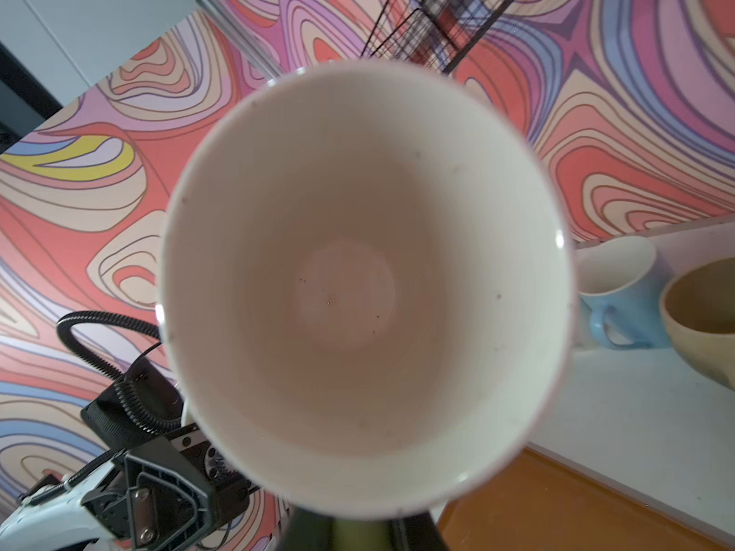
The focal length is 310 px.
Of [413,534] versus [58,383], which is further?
[58,383]

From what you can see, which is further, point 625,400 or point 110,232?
point 110,232

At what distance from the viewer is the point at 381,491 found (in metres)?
0.060

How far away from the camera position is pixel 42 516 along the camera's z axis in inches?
12.70

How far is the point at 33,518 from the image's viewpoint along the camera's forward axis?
32.6cm

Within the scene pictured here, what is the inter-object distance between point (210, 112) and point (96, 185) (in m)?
0.293

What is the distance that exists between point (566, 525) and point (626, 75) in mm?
495

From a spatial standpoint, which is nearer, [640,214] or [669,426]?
[669,426]

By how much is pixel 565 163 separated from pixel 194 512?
0.636 m

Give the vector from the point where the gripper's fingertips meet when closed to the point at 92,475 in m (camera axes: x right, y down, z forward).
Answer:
(-0.266, 0.131, 0.196)

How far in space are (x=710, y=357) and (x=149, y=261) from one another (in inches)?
34.45

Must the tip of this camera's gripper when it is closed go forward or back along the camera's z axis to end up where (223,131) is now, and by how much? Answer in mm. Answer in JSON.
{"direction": "back", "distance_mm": 31}

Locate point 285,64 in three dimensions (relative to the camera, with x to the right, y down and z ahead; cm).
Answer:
(-21.7, -51.7, 80.3)

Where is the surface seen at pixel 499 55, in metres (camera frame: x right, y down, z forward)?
(0.202, -0.316, 0.481)

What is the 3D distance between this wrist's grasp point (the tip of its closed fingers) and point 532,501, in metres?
0.370

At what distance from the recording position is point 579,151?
50.3cm

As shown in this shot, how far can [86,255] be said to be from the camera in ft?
2.079

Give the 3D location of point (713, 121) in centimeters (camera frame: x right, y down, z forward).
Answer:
(40.7, -16.9, 37.9)

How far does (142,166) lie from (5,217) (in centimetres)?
26.3

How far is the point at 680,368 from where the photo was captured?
33.7cm

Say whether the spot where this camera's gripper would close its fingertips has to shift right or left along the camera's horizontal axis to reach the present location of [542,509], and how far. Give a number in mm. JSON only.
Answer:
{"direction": "right", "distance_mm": 192}

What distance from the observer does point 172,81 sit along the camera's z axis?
2.347ft

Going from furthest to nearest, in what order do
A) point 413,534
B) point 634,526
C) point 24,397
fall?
point 24,397, point 634,526, point 413,534

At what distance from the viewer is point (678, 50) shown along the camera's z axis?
0.360 meters

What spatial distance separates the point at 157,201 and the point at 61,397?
0.422 meters

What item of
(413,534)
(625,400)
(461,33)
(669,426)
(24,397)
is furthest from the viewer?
(24,397)

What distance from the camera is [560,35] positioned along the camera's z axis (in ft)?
1.372
